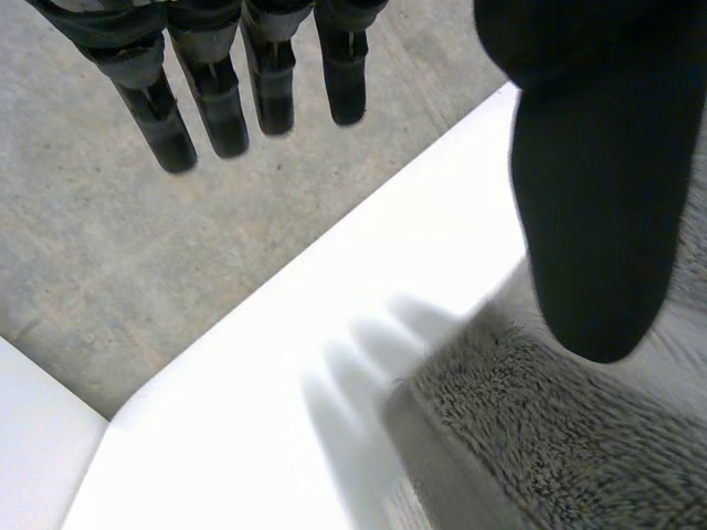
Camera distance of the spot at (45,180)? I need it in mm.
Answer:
Depth: 460 millimeters.
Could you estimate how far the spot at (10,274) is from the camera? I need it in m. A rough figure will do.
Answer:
It's about 0.47 meters away.
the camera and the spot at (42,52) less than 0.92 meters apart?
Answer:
Yes.
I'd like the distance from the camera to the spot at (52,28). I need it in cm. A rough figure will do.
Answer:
I'd estimate 43 centimeters.
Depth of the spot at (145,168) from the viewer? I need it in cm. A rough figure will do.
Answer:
49 centimeters.
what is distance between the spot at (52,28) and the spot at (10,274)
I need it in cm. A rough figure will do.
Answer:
About 26 centimeters apart.
